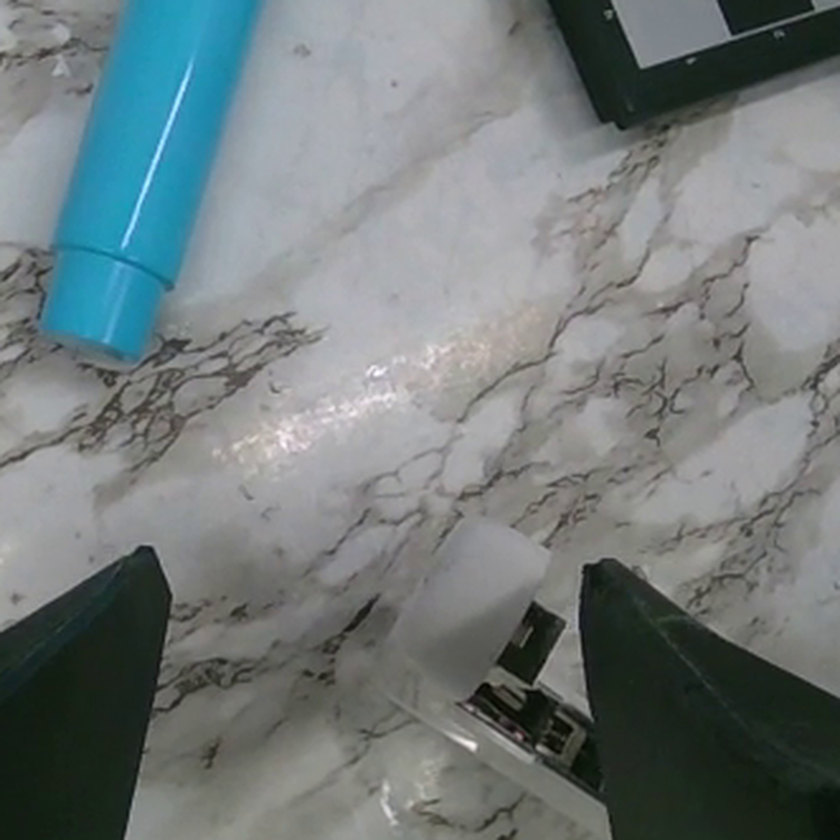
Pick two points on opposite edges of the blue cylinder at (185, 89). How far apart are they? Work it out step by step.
Actual size ≈ 2.9 cm
Edges: (108, 64), (229, 103)
Apparent size = √((229 - 108)² + (103 - 64)²) = 127 px
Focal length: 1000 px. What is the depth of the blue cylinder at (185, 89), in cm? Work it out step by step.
Distance = focal length × actual size / apparent size = 1000 × 2.9 / 127 = 22.8 cm
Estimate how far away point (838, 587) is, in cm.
31.8
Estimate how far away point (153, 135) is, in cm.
23.4
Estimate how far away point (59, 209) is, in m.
0.25
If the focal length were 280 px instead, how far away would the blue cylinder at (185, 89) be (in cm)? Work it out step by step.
Distance = focal length × actual size / apparent size = 280 × 2.9 / 127 = 6.4 cm
